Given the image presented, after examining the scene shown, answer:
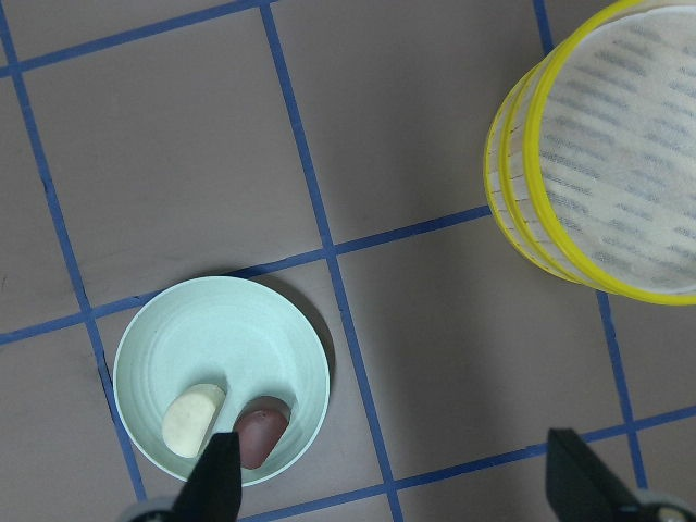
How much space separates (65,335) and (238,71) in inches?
11.90

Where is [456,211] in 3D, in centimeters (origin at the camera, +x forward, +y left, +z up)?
(47.4, -9.7, 4.6)

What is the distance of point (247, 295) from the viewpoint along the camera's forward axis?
18.60 inches

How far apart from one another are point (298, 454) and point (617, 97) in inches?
15.83

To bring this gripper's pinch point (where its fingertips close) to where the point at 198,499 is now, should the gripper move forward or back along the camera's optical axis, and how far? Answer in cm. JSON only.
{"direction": "back", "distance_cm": 4.8}

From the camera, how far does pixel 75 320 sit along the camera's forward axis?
48.4 centimetres

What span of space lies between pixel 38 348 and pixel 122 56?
0.29 m

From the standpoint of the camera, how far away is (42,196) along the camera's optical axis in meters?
0.47

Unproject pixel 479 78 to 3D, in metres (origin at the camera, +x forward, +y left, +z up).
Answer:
(0.464, -0.116, 0.167)

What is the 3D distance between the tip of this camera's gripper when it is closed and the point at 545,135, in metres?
0.30

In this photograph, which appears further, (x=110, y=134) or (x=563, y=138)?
(x=110, y=134)

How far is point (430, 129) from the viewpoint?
18.42 inches

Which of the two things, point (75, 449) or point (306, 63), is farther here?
point (75, 449)

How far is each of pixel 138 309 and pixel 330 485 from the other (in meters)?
0.25

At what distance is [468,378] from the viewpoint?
0.48 m

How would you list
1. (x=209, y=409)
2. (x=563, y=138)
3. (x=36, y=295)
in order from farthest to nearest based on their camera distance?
(x=36, y=295), (x=209, y=409), (x=563, y=138)

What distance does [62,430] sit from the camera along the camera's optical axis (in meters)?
0.49

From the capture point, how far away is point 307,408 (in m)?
0.48

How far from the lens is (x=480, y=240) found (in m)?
0.47

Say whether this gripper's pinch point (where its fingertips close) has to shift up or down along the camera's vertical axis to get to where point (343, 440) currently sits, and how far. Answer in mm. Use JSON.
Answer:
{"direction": "down", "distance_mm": 119}

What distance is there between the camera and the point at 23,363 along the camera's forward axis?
48.7 centimetres

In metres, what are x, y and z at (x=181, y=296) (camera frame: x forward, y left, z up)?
(0.466, 0.159, -0.034)

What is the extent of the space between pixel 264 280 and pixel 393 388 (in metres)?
0.16

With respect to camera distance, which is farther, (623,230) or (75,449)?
(75,449)

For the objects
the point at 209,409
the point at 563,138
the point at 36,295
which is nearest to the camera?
the point at 563,138

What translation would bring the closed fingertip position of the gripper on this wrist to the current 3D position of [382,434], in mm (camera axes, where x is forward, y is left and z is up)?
(331, -17, -112)

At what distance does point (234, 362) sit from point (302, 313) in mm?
81
